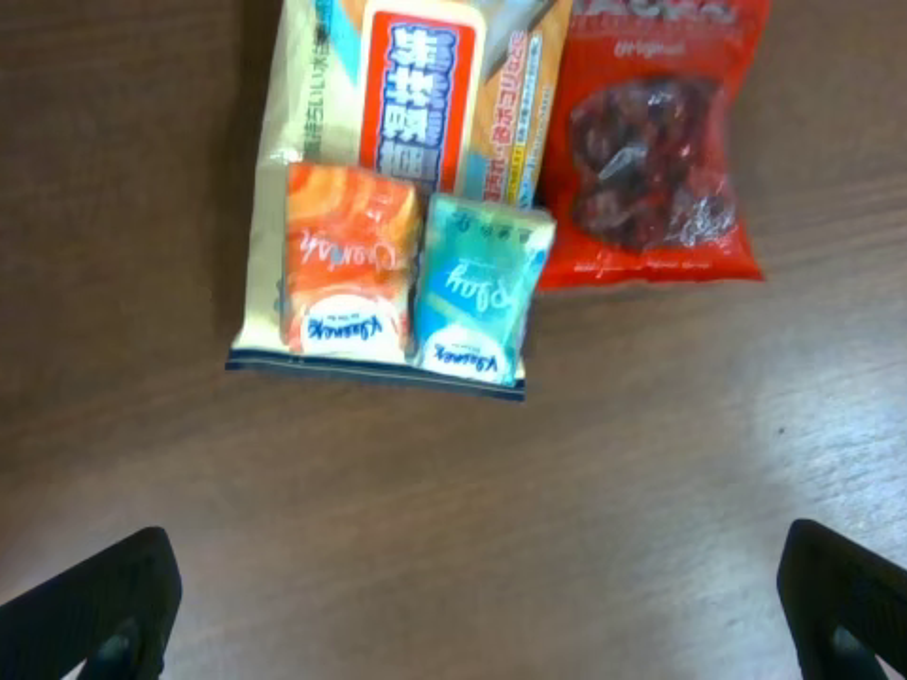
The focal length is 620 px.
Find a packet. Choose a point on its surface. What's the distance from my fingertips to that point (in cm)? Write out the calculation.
Where the fingertips would meet: at (477, 558), depth ≈ 9.5 cm
Packet: at (635, 187), depth ≈ 27.5 cm
Ahead = object depth - fingertip depth = 27.5 - 9.5 = 18.0 cm
Right of the fingertips ≈ 6.9 cm
Down from the fingertips ≈ -10.3 cm
Distance = √(ahead² + right² + down²) = √(18.0² + 6.9² + (-10.3)²) = 21.9 cm
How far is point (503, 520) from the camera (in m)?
0.321
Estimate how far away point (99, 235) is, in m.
0.277
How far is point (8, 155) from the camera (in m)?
0.267
